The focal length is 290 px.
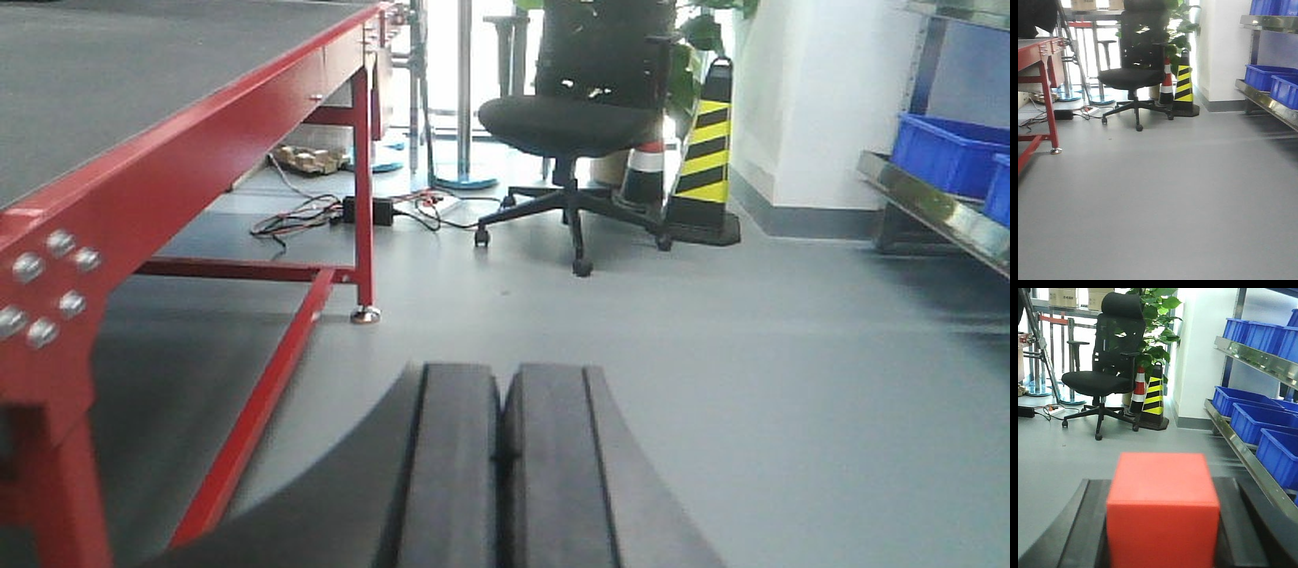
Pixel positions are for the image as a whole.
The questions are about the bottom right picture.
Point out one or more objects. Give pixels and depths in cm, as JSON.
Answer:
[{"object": "magnetic block", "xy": [1161, 514], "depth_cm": 8.3}]

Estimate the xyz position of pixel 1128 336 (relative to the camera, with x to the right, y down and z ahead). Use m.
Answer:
(-0.253, -0.786, 2.507)

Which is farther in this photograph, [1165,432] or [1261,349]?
[1165,432]

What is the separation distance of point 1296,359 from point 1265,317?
1.27 meters

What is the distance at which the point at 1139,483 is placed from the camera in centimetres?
9.0

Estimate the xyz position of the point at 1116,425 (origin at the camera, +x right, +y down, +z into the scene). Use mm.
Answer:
(-400, -26, 2809)

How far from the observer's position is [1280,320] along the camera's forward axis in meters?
2.50

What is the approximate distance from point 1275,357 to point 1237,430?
2.005 feet

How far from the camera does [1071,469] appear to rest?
200.0 centimetres

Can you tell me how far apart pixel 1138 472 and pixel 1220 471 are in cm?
212.4

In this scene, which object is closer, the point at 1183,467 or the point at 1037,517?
the point at 1183,467

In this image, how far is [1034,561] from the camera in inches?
2.79

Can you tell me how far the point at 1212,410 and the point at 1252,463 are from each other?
0.90 meters

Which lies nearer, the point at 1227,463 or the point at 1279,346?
the point at 1279,346

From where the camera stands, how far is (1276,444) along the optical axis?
1.44 m

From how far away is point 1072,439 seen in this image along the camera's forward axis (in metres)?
2.44

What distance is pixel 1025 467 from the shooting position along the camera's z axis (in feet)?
6.50

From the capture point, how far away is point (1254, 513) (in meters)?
0.09
